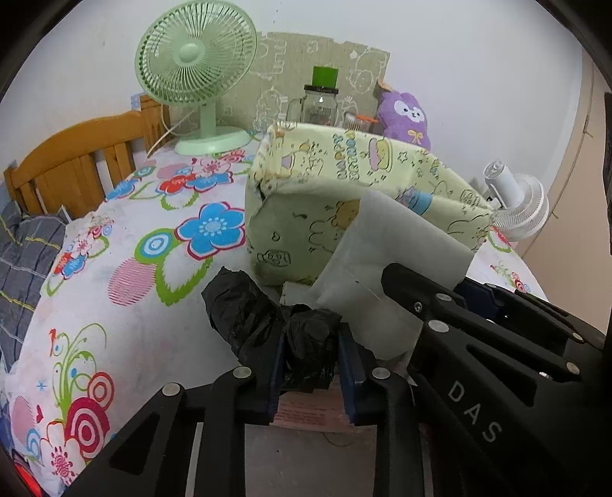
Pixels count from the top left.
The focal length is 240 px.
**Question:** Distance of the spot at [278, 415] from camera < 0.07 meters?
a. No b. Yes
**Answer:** a. No

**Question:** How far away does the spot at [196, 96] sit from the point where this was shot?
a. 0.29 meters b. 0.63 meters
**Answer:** a. 0.29 meters

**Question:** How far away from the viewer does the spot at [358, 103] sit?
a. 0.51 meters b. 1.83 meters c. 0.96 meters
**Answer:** a. 0.51 meters

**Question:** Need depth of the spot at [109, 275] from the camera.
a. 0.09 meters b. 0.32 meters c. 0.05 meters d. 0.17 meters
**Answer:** d. 0.17 meters

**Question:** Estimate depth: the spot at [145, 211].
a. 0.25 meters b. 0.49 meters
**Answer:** a. 0.25 meters

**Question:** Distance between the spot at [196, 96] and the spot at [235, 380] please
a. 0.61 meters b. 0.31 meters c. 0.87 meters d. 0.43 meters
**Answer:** d. 0.43 meters

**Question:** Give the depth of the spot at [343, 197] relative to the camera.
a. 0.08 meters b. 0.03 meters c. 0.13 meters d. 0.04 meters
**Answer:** c. 0.13 meters

